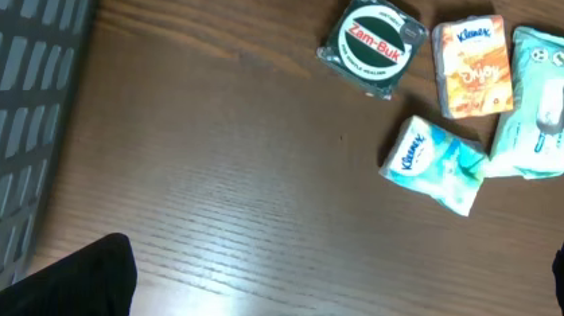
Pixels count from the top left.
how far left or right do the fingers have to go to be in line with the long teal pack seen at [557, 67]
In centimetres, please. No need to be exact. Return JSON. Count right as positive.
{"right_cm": 17}
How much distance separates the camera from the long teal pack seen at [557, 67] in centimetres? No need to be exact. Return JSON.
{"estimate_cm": 33}
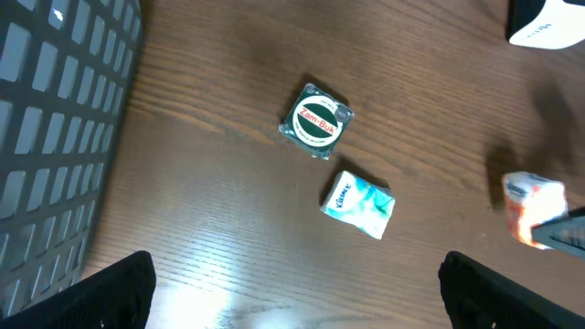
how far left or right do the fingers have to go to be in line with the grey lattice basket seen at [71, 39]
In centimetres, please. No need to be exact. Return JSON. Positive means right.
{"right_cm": -13}
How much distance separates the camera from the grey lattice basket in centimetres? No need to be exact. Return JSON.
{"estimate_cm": 18}
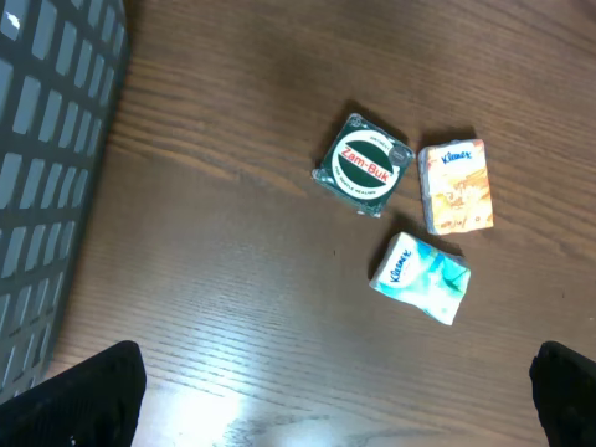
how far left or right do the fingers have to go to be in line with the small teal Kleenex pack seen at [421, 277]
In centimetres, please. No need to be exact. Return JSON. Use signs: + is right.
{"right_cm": 7}
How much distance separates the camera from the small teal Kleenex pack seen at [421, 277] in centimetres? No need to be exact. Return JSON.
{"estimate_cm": 32}
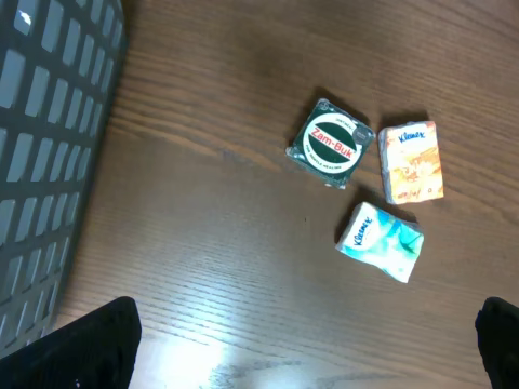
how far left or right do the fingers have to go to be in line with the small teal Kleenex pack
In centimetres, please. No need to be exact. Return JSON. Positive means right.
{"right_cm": 7}
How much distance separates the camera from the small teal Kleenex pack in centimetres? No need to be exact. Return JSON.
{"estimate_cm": 32}
